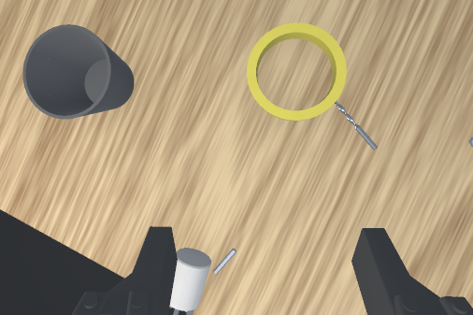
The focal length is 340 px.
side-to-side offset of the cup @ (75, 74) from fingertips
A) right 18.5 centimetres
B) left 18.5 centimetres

B

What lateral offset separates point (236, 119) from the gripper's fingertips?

Left 1.1 centimetres

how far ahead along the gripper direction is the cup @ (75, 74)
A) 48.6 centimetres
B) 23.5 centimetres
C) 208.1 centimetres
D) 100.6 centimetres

B

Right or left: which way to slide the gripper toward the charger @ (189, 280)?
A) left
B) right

A

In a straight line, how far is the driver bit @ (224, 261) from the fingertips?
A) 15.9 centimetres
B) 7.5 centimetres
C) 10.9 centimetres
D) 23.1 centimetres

D

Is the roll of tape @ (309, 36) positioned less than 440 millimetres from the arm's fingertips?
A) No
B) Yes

B

